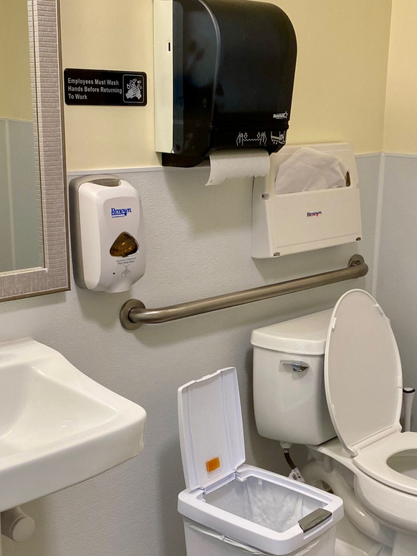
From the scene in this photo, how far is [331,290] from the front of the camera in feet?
8.47

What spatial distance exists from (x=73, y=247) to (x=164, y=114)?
37cm

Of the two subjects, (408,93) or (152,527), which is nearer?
(152,527)

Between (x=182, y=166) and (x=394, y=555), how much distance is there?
1119 mm

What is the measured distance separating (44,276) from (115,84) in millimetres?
452

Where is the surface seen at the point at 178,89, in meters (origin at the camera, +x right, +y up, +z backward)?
(-0.07, 0.42, -1.91)

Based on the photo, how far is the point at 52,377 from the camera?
5.49 ft

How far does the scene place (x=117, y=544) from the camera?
2084 millimetres

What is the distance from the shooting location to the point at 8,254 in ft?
5.76

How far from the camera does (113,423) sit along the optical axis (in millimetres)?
1508

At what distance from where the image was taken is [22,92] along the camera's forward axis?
173cm

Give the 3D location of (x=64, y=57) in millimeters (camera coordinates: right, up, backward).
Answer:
(-297, 455, -1797)

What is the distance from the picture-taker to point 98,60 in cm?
185

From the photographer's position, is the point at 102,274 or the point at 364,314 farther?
the point at 364,314

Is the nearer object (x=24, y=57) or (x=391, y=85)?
(x=24, y=57)

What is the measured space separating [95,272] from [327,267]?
0.94 meters

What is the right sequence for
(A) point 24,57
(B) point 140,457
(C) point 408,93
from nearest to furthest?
(A) point 24,57 → (B) point 140,457 → (C) point 408,93

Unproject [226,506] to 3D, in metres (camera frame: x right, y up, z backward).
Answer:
(0.05, -0.58, -2.09)

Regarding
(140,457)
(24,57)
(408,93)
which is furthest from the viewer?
(408,93)

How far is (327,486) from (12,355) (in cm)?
107

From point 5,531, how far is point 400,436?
3.75 ft

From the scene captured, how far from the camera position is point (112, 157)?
75.3 inches

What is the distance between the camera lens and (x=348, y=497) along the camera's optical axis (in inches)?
90.2
